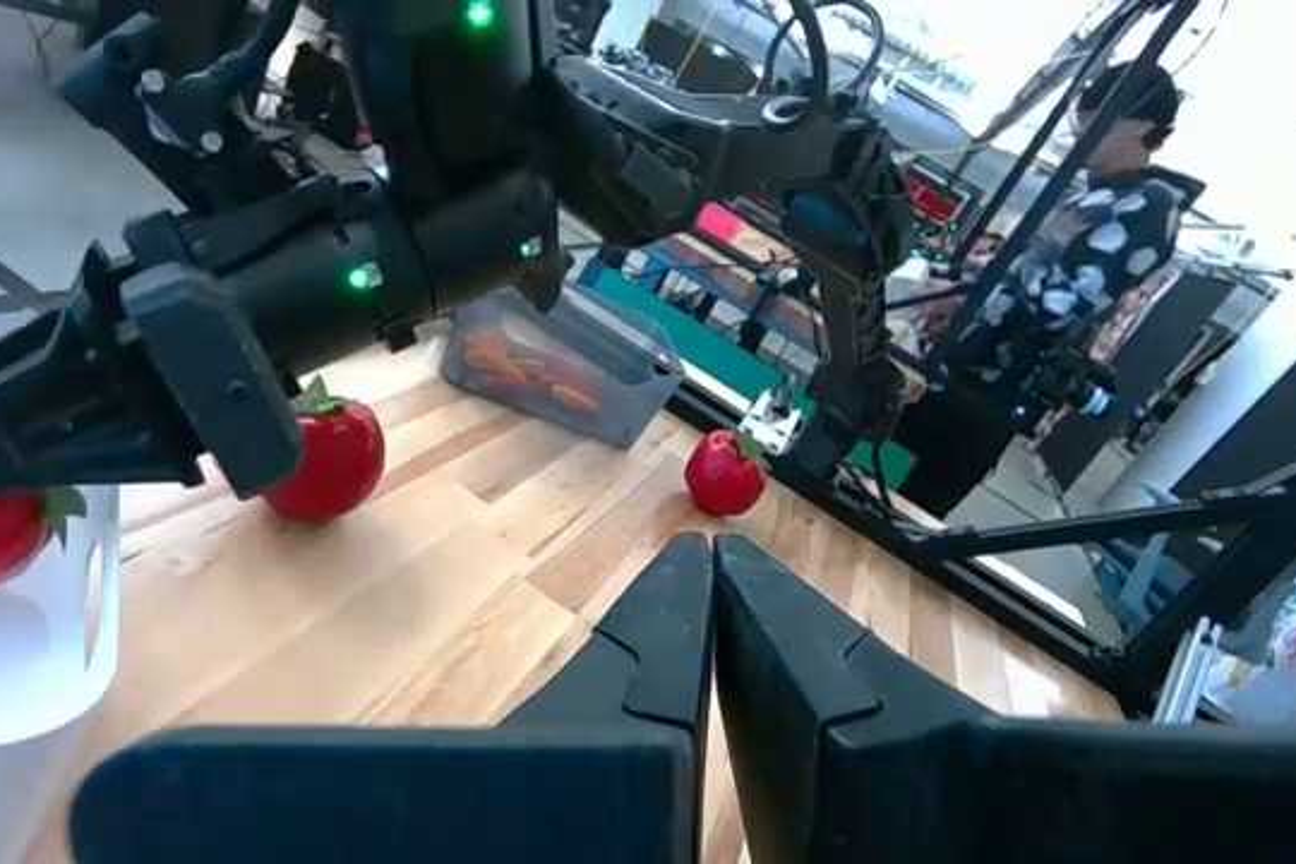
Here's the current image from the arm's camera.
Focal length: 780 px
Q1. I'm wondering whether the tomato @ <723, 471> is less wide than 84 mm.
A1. Yes

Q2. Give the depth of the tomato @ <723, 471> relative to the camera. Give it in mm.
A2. 626

